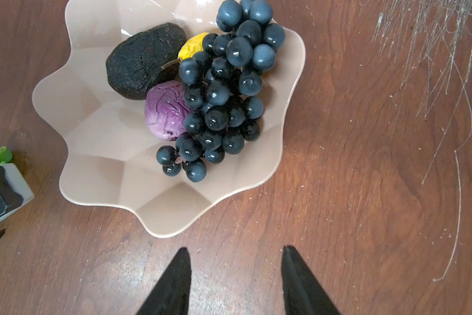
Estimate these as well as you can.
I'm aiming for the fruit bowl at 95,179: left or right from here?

It's left for the fruit bowl at 95,179.

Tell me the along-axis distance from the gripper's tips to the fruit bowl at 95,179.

Still 11.3 cm.

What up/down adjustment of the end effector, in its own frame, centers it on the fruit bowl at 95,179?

You'd move 4.8 cm down.

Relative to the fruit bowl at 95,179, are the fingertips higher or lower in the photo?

The fingertips are lower in the photo.

